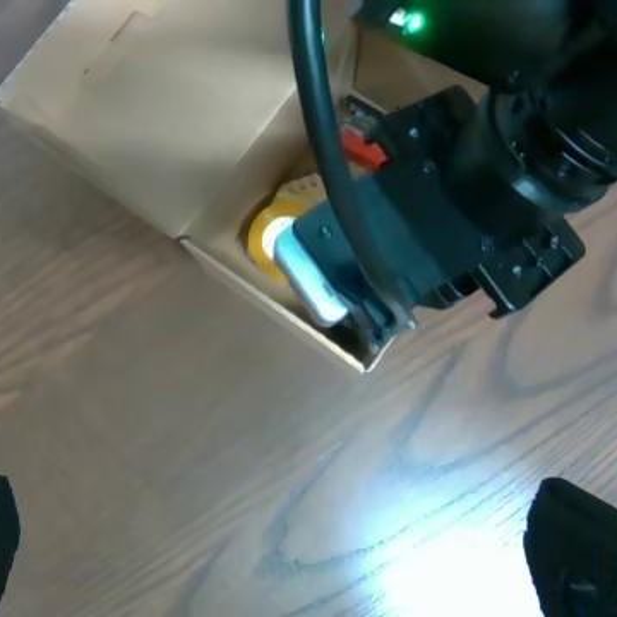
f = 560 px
measured fingertip distance to the box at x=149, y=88 (centimeters): 32.2
